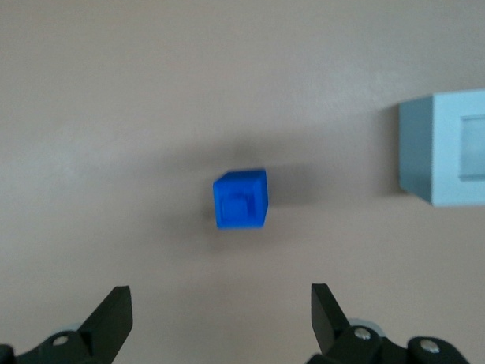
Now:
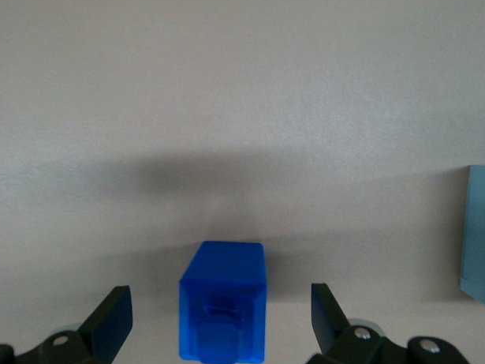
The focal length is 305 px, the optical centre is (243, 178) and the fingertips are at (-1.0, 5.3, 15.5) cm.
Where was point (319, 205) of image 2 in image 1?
[298, 139]
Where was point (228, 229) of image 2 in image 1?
[242, 160]
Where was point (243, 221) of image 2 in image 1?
[251, 154]
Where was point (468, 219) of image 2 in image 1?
[401, 138]
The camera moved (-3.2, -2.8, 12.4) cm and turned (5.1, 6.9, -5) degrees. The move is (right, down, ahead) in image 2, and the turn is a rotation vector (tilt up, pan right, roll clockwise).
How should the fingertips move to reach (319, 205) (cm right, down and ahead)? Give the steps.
Same point in image 1: (298, 139)
Lens distortion: small
Corrected for the turn = (298, 139) rotated by (-5.1, -6.9, 5) degrees = (262, 170)
Shift in x = 262 − 319 = -57 px
Pixels from centre = 262 − 243 = 19 px
Depth = (focal length × move right − pixels from centre × move ahead) ÷ shift = (305 × (-3.2) − 19 × 12.4) ÷ (-57) = (-976 − 235.6) ÷ (-57) = -1211.6 ÷ (-57) = 21.3 cm
Right of the camera = (x − centre x) × depth ÷ focal length = (319 − 243) × 21.3 ÷ 305 = 5.3 cm
Down from the camera = (y − centre y) × depth ÷ focal length = (205 − 178) × 21.3 ÷ 305 = 1.9 cm
Offset = (right, down, depth) − fingertips = (5.3, 1.9, 21.3) − (-1.0, 5.3, 15.5) = (6.3, -3.4, 5.8) cm
If I closed now, would that point be between the fingertips? no
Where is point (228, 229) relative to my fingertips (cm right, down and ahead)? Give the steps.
Same point in image 1: (242, 160)
Lens distortion: small
Corrected for the turn = (242, 160) rotated by (-5.1, -6.9, 5) degrees = (206, 186)
Shift in y = 186 − 229 = -43 px
Pixels from centre = 186 − 178 = 8 px
Depth = (focal length × move down − pixels from centre × move ahead) ÷ shift = (305 × (-2.8) − 8 × 12.4) ÷ (-43) = (-854 − 99.2) ÷ (-43) = -953.2 ÷ (-43) = 22.2 cm
Right of the camera = (x − centre x) × depth ÷ focal length = (228 − 243) × 22.2 ÷ 305 = -1.1 cm
Down from the camera = (y − centre y) × depth ÷ focal length = (229 − 178) × 22.2 ÷ 305 = 3.7 cm
Offset = (right, down, depth) − fingertips = (-1.1, 3.7, 22.2) − (-1.0, 5.3, 15.5) = (-0.1, -1.6, 6.7) cm
If I closed now, would that point be between the fingertips? no
